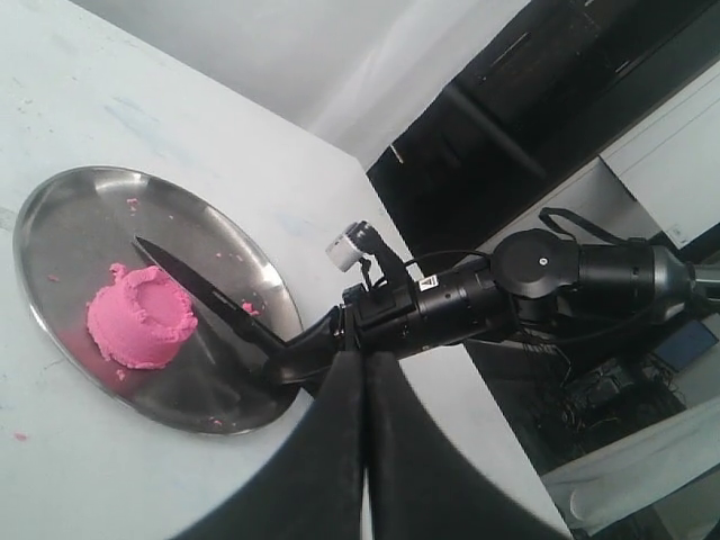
The spot at (145, 375) appears at a camera distance of 391 millimeters.
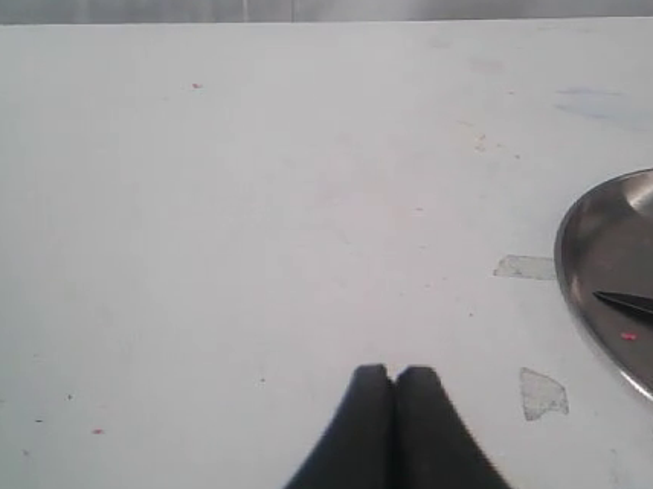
The spot at (221, 274) appears at a camera distance of 396 millimeters.
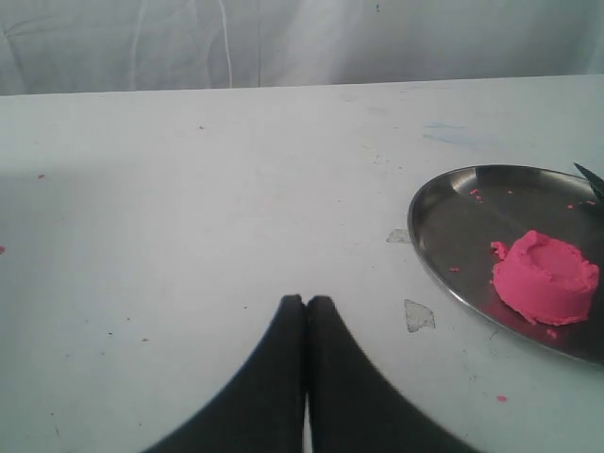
The spot at (297, 30) appears at a camera distance of 712 millimeters.
